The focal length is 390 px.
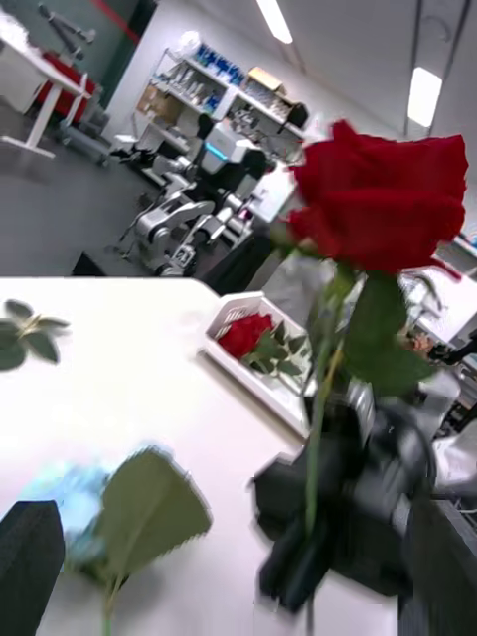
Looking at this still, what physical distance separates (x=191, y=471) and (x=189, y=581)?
0.138 meters

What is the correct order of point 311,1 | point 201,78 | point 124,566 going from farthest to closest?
1. point 201,78
2. point 311,1
3. point 124,566

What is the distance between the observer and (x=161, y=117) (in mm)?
5000

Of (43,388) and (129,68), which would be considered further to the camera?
(129,68)

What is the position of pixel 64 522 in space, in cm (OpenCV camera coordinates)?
(-11.8, 14.0, 26.4)

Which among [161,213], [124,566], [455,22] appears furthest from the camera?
[455,22]

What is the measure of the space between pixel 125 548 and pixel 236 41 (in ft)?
19.468

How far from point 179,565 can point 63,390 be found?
0.241 meters

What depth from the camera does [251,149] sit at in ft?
6.843

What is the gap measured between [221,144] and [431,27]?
99.97 inches

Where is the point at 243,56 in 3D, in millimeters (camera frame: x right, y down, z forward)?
(97, -3364, 4947)

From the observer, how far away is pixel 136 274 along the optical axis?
8.056 ft

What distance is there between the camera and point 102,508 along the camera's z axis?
28.0 centimetres

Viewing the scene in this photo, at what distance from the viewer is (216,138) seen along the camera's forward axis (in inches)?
82.92

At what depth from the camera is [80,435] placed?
1.429ft

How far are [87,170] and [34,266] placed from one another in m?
2.884

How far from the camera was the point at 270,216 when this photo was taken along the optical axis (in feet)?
9.979

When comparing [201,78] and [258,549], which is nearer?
[258,549]

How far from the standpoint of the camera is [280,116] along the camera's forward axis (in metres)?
4.469

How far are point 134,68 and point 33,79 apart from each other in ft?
4.526

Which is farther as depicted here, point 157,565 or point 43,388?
point 43,388

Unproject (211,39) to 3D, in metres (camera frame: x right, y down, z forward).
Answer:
(-0.323, -3.587, 4.950)

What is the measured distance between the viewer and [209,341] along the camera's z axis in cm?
75.4
